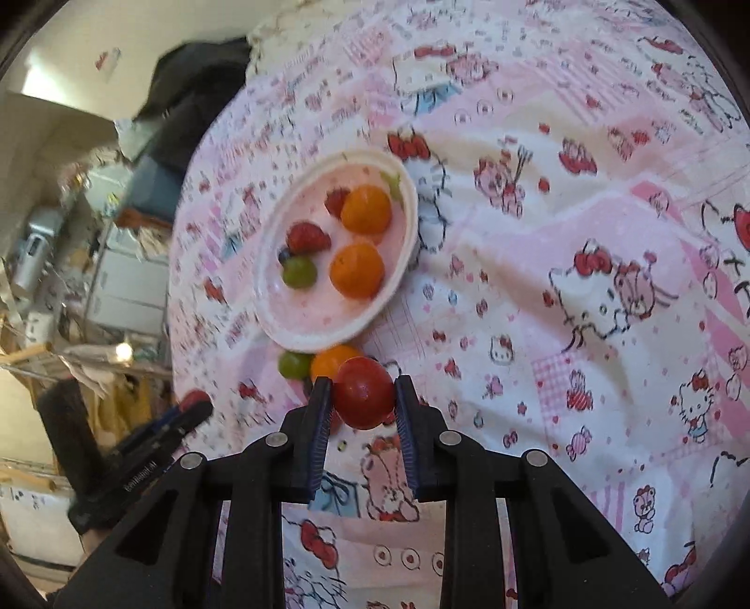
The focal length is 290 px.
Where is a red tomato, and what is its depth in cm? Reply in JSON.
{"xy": [363, 385], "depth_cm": 11.7}
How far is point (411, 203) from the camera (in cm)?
19.9
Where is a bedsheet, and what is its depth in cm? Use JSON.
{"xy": [568, 311], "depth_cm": 12.2}
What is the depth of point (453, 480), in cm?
6.3
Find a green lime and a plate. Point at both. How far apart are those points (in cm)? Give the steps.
Green lime: pixel (300, 273), depth: about 26.6 cm
Plate: pixel (311, 320), depth: about 26.4 cm
Difference in the image plane: about 4.5 cm
Depth difference = 26.6 - 26.4 = 0.2 cm
Total distance = sqrt(difference in the image plane^2 + depth difference^2) = sqrt(4.5^2 + 0.2^2) = 4.5 cm
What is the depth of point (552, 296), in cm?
12.9
